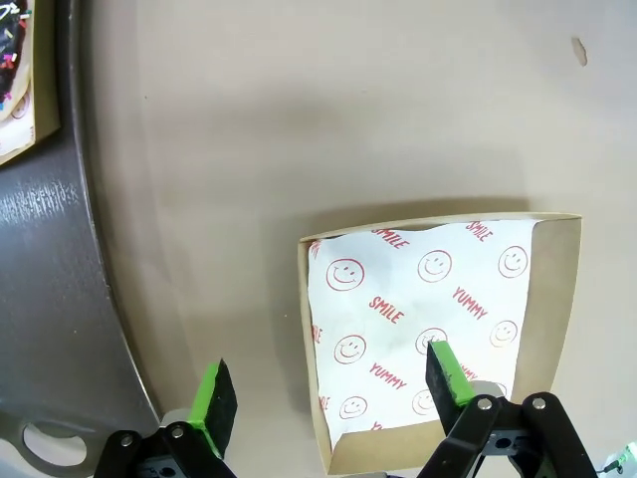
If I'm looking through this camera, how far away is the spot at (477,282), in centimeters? About 17.7 centimeters
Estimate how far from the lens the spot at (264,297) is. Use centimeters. About 18.0 centimeters
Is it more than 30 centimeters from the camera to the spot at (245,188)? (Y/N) N
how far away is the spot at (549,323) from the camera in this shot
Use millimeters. About 168 millimeters
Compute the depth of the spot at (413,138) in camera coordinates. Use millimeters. About 157 millimeters
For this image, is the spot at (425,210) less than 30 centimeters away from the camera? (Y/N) Y
